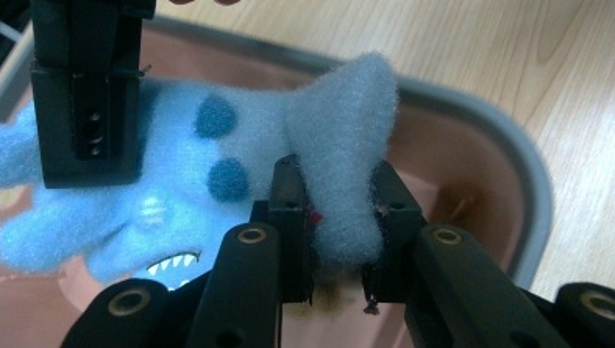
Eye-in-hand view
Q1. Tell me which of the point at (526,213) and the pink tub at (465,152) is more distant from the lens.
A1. The pink tub at (465,152).

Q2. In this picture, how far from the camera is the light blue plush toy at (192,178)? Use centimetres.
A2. 11.2cm.

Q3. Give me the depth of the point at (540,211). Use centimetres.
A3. 9.6cm.

